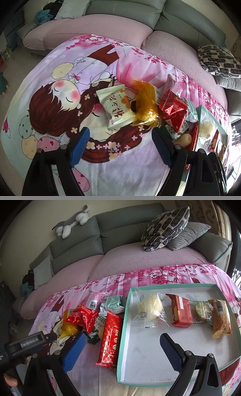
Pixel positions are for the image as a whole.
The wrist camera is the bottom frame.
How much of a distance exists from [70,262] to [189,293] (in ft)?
3.670

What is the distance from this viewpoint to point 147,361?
0.491 feet

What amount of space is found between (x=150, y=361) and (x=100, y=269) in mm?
491

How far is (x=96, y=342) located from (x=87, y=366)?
0.211 ft

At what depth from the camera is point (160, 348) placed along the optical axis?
0.158m

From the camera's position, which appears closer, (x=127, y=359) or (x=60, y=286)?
(x=127, y=359)

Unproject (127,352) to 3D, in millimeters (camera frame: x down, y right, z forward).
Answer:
(94, 11, 172)

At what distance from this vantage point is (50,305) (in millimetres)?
392

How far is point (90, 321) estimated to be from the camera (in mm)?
209

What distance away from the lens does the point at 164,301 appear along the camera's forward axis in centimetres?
22.7

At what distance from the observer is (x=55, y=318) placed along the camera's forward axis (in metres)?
0.300

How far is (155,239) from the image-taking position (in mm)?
392

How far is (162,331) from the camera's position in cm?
17.9

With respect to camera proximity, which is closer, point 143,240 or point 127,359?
point 127,359

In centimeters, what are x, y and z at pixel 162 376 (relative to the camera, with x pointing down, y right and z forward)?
(12.8, 7.3, 12.1)

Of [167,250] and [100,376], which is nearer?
[100,376]

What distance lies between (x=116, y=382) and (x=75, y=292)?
389 millimetres
